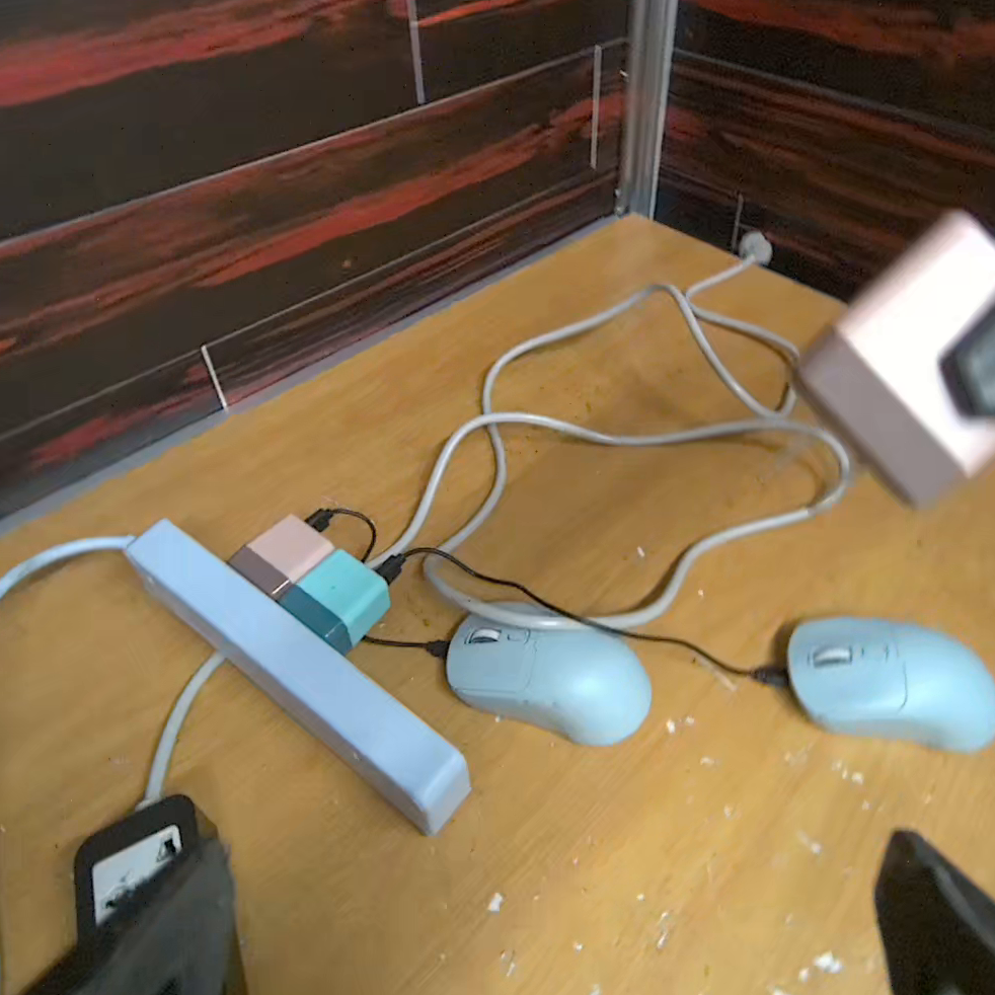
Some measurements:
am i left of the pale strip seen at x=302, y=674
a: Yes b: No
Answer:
b: No
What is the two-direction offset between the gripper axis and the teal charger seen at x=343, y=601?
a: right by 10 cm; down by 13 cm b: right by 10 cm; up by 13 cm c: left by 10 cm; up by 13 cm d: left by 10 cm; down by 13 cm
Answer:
d: left by 10 cm; down by 13 cm
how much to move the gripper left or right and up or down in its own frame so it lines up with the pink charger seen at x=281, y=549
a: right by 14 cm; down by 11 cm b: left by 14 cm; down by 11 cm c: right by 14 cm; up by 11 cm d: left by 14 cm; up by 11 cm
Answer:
b: left by 14 cm; down by 11 cm
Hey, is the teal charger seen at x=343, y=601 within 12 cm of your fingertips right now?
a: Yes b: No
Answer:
b: No
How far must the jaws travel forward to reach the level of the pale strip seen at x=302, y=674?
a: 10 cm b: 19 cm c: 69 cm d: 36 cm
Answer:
b: 19 cm
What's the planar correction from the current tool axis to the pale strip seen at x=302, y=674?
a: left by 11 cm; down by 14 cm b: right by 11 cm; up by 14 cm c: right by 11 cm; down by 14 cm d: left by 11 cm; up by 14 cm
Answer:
a: left by 11 cm; down by 14 cm
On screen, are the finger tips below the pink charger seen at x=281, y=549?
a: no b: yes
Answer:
b: yes
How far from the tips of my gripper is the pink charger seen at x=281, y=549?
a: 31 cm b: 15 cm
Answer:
a: 31 cm
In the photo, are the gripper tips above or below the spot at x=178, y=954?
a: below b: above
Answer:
b: above
